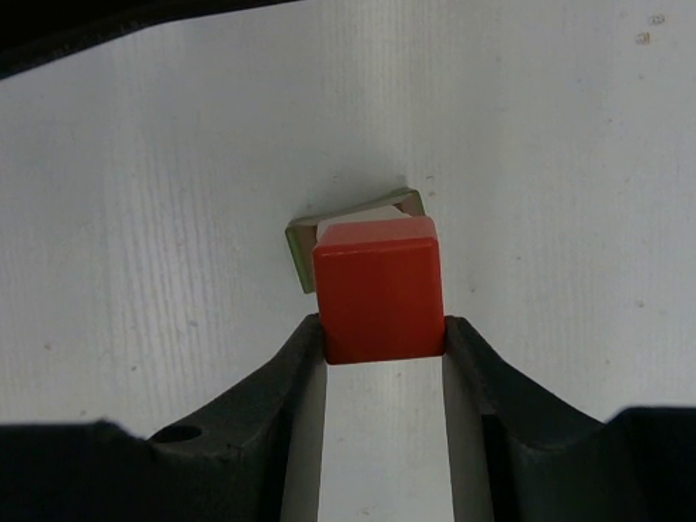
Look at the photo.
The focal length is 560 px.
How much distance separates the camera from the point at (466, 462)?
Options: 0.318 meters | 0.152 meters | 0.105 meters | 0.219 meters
0.105 meters
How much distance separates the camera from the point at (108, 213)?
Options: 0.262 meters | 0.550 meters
0.262 meters
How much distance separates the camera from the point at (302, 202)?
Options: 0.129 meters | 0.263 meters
0.263 meters
